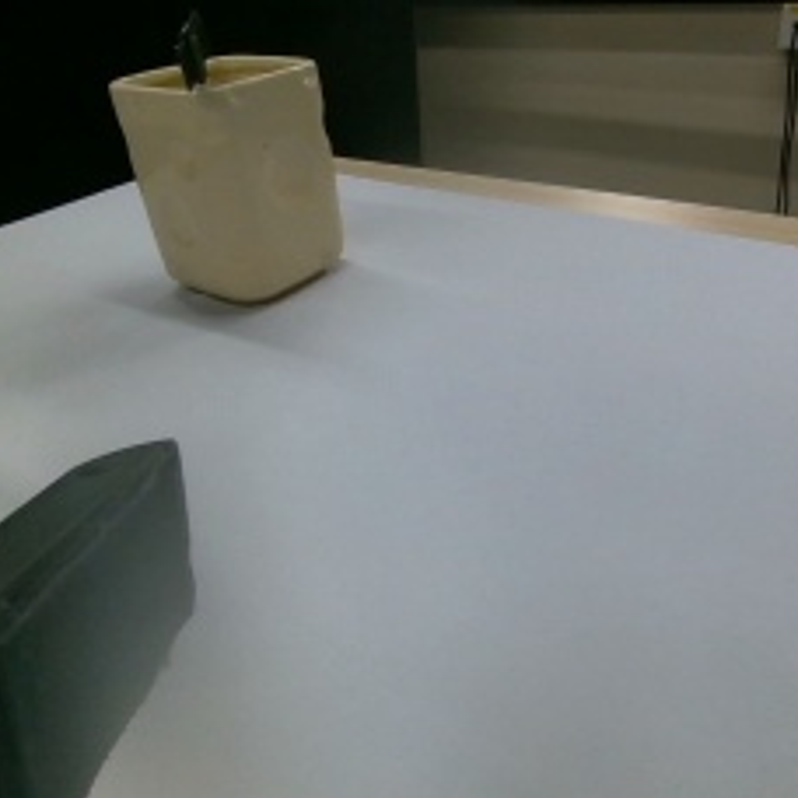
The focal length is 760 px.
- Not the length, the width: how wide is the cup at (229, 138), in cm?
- roughly 9.5 centimeters
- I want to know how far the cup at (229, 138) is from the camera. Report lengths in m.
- roughly 0.348 meters
